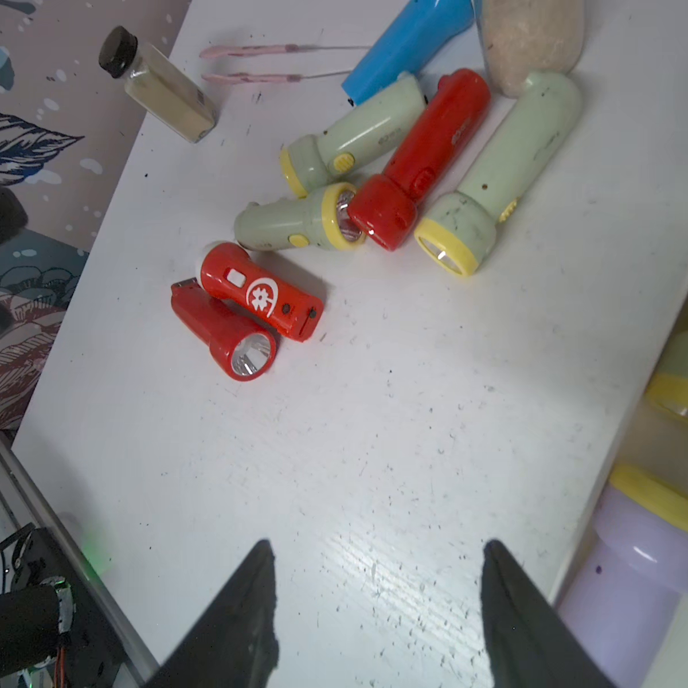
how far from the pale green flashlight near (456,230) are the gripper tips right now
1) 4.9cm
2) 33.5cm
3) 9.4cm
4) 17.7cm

4)

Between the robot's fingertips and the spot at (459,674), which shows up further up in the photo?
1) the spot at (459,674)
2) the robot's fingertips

2)

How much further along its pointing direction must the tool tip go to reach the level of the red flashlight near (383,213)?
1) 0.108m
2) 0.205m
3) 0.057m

2)

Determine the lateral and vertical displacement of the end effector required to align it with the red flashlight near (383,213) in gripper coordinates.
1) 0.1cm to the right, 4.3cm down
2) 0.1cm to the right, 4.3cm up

2)

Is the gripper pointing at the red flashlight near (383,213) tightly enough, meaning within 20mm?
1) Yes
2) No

2)

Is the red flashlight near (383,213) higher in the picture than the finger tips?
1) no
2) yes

2)

